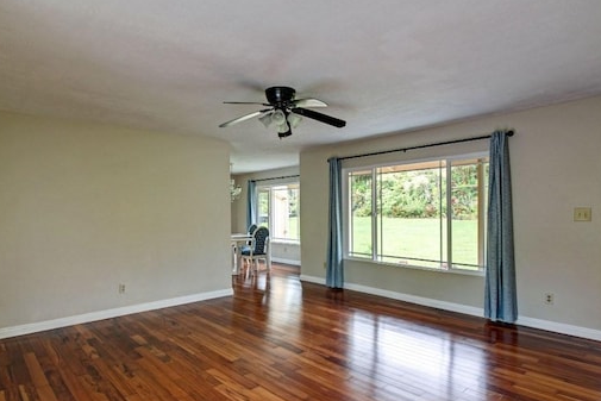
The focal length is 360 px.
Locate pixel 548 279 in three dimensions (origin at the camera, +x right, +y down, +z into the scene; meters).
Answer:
(2.73, 0.87, 3.99)

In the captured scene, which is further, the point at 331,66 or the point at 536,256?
the point at 536,256

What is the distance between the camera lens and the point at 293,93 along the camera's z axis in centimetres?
327

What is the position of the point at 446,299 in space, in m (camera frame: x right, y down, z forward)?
(1.97, 1.33, 4.86)

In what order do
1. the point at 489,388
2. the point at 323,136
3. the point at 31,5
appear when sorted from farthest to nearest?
1. the point at 323,136
2. the point at 489,388
3. the point at 31,5

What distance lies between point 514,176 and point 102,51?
4.30 meters

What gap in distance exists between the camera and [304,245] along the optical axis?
682 cm

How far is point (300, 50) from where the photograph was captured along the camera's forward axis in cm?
258

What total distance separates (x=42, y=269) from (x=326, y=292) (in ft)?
12.7

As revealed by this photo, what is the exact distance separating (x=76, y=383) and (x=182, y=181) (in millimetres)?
3074

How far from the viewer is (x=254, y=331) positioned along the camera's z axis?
3.99 metres

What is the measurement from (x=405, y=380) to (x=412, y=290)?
256 centimetres

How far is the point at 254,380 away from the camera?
9.32 feet

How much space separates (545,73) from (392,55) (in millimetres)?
1419

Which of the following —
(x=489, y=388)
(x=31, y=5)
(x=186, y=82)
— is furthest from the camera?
(x=186, y=82)

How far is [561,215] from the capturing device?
12.9 ft

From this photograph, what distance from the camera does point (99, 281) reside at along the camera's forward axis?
4564 millimetres

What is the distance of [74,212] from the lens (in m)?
4.42

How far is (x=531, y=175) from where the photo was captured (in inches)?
163

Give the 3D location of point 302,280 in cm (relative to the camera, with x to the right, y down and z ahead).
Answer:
(4, 150, 681)

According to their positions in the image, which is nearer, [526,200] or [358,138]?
[526,200]

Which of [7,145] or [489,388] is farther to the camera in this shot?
[7,145]

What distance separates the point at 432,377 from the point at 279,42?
2.76 metres
